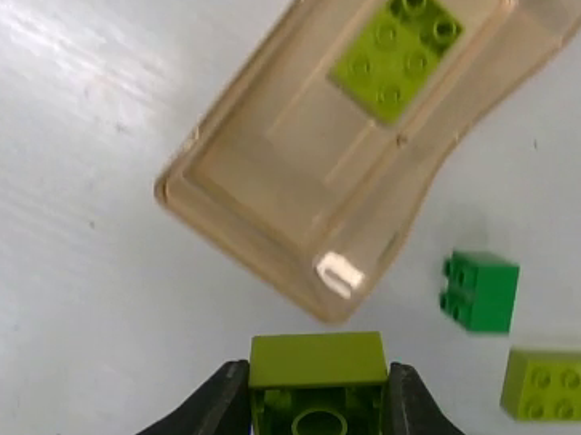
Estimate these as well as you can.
Question: In a horizontally mirrored copy of this shot, the long green lego near 386,64 sits on which side of the green brick near 551,386, left or right?
[A] right [B] left
Answer: [A]

Question: To place a cup beside the square green lego near 479,296 on the side away from the long green lego near 386,64, should it go right or left of the square green lego near 479,296 in the image?
[A] left [B] right
Answer: [B]

Question: If this image were projected onto a see-through screen, is the green brick near 551,386 on the left or right for viewers behind the screen?
[A] left [B] right
Answer: [A]

